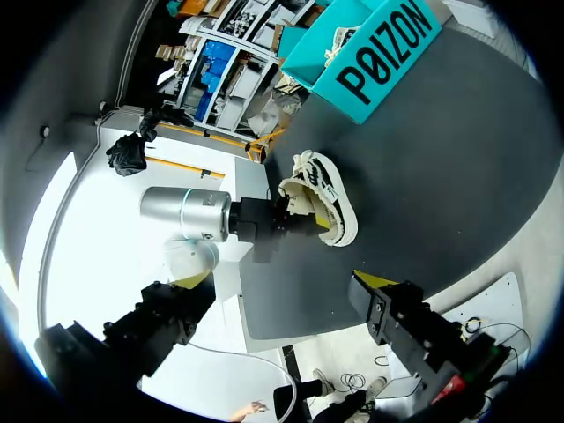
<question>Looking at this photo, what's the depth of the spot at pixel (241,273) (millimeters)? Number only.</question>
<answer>803</answer>
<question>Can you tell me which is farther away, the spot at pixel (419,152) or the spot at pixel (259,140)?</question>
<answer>spot at pixel (259,140)</answer>
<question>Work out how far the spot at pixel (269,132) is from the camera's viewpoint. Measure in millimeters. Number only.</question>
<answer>2493</answer>
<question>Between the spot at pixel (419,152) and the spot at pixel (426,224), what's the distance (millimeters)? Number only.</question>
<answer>125</answer>
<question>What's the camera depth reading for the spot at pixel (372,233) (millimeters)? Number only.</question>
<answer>316</answer>
